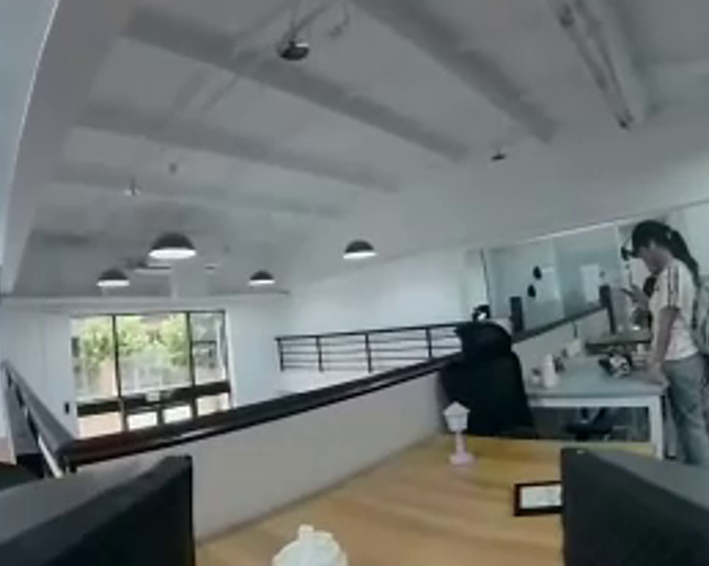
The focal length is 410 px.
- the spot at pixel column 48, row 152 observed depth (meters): 1.794
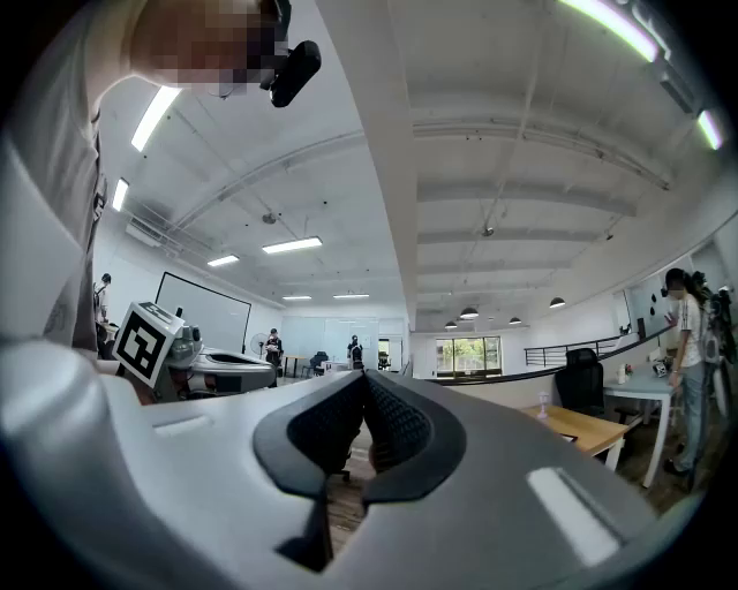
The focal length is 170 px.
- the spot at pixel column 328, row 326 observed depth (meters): 6.319
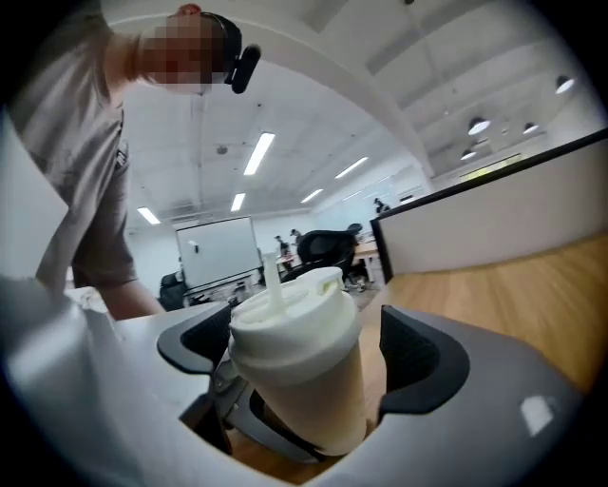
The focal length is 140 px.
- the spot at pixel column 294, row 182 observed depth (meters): 5.926
